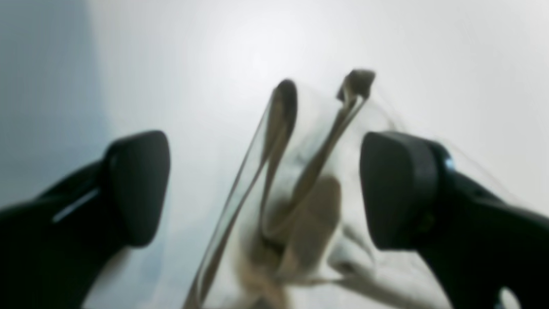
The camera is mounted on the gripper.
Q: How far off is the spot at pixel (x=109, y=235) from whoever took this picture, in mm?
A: 71 mm
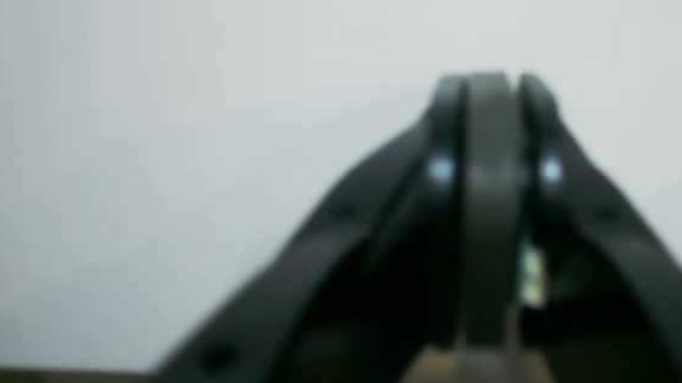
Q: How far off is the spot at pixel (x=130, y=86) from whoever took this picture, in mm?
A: 120 mm
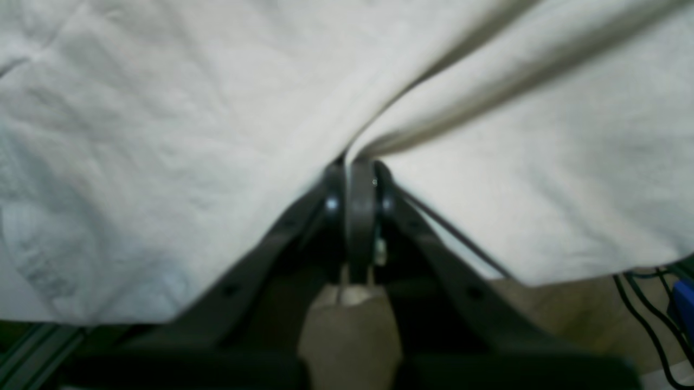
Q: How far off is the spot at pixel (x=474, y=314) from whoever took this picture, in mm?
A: 59 mm
